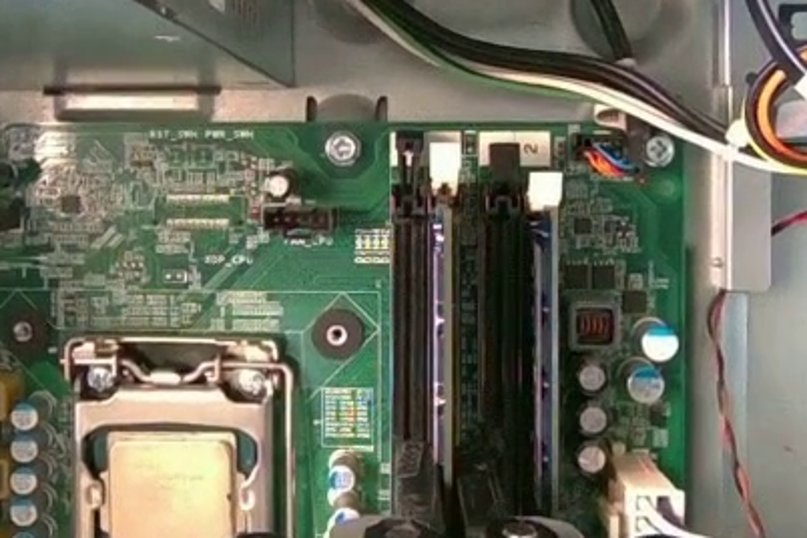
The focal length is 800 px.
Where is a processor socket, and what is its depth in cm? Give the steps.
Location: (165, 486)
Edge pixels: (74, 471), (292, 460)
Size in pixels = sqrt((292 - 74)**2 + (471 - 460)**2) = 218 px
Real size ~ 5.0 cm
Distance = focal length * real size / size in pixels = 800 * 5.0 / 218 = 18.3 cm
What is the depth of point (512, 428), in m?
0.171
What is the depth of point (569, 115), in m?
0.186
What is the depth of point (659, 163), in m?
0.181
